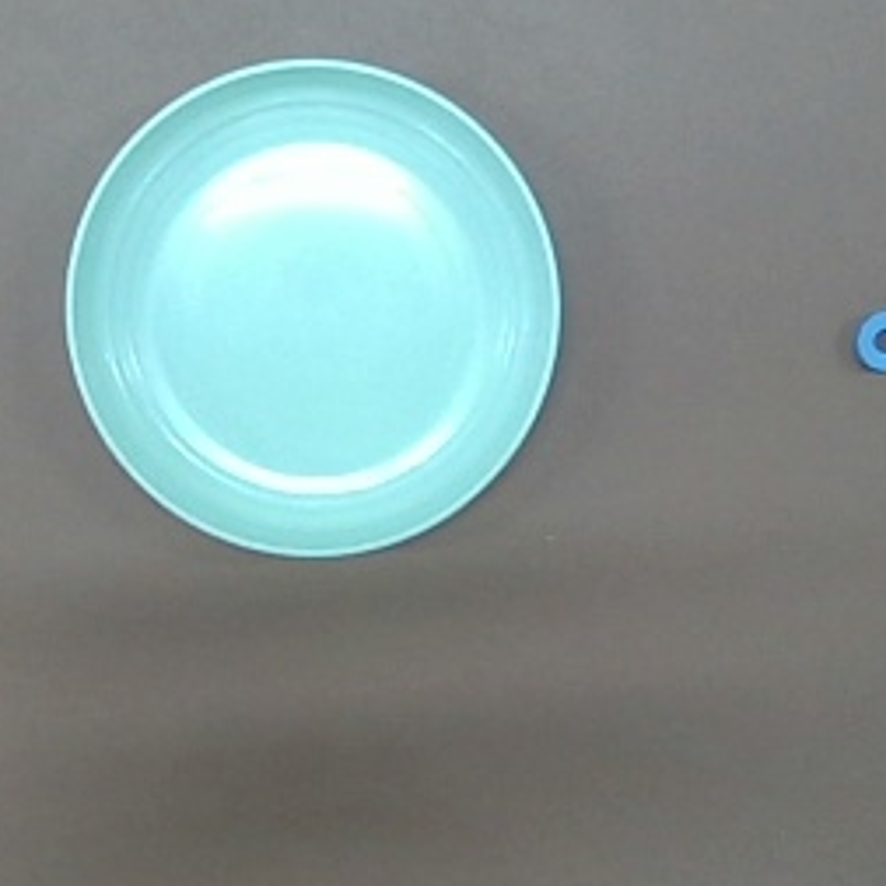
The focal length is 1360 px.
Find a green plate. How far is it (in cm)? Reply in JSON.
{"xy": [313, 309], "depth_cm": 56.2}
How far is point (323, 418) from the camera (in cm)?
56.8
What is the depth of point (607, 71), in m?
0.551
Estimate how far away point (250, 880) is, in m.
0.608
